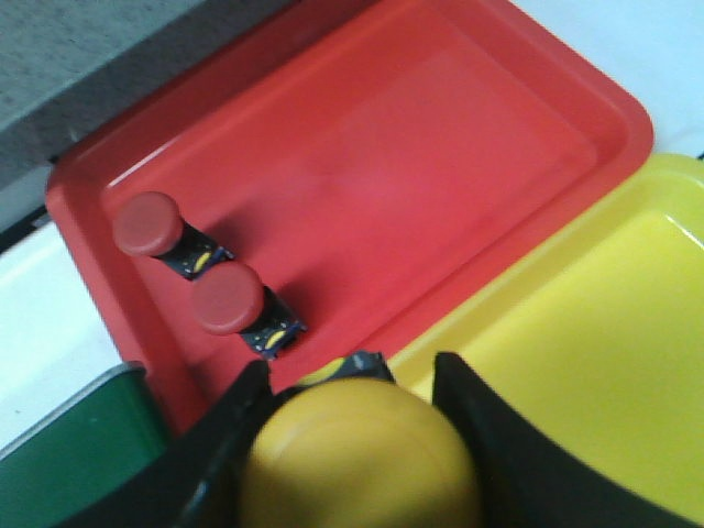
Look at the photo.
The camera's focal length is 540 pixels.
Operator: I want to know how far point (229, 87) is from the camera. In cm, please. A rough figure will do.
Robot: 40cm.
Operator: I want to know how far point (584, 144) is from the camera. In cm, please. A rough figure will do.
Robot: 34cm.
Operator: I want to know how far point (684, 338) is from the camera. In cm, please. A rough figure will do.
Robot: 29cm.
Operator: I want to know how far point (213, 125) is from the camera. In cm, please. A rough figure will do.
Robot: 41cm.
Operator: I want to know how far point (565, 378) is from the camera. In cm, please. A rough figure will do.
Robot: 29cm.
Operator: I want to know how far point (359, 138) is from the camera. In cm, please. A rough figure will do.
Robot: 38cm.
